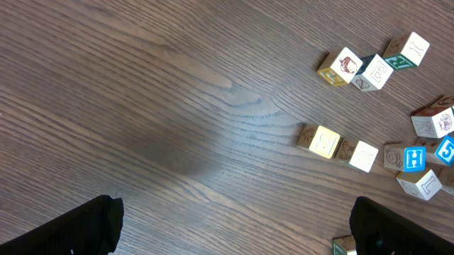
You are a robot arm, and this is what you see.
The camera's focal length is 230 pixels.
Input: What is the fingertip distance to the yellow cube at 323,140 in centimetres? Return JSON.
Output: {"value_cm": 20.0}
